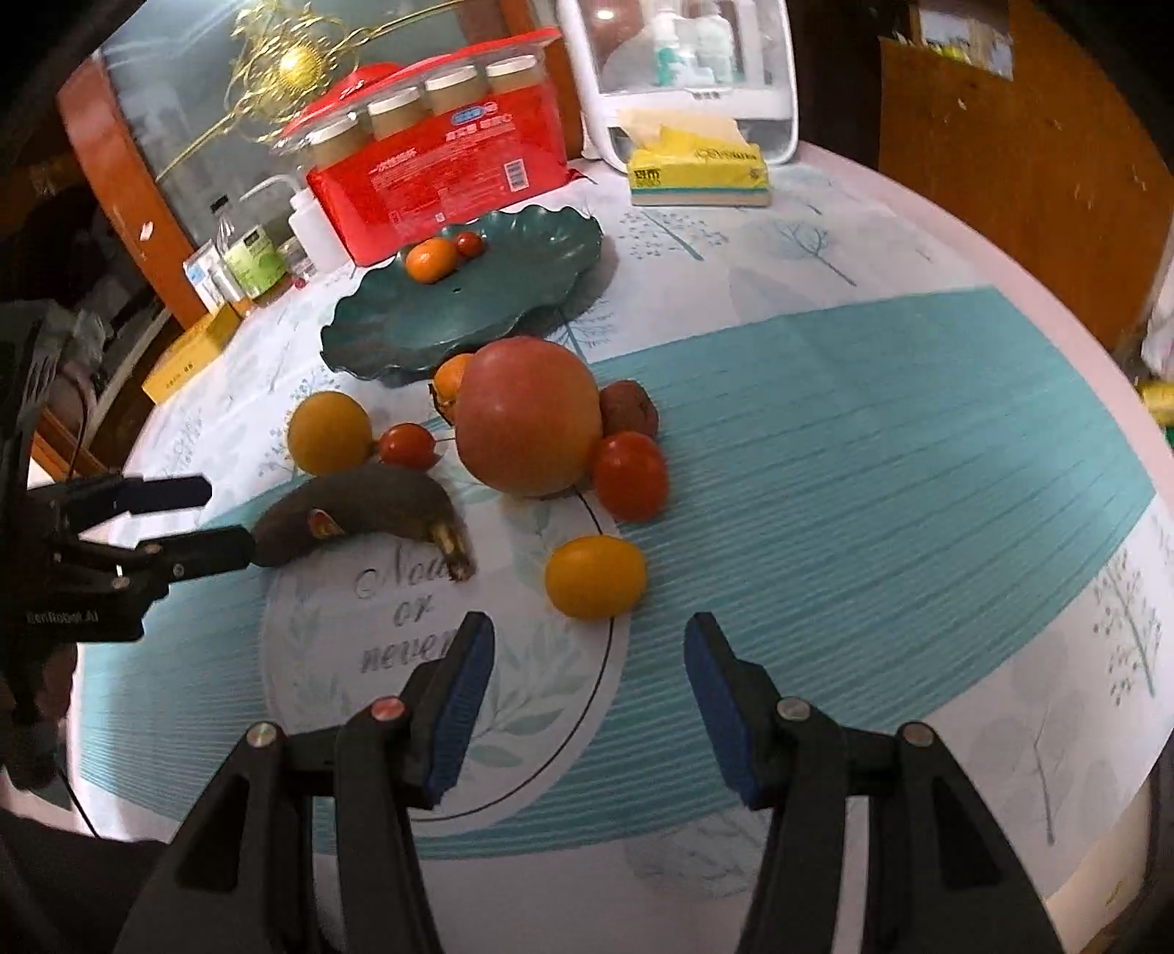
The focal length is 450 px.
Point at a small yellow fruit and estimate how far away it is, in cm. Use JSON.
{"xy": [596, 577], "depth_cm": 15.7}
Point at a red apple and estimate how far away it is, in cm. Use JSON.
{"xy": [527, 409], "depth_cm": 16.9}
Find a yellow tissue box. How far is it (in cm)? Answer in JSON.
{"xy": [682, 166], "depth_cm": 32.4}
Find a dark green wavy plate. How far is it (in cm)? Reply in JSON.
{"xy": [397, 329], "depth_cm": 32.0}
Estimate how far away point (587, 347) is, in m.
0.264
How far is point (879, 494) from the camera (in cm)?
17.7
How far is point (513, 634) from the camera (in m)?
0.179
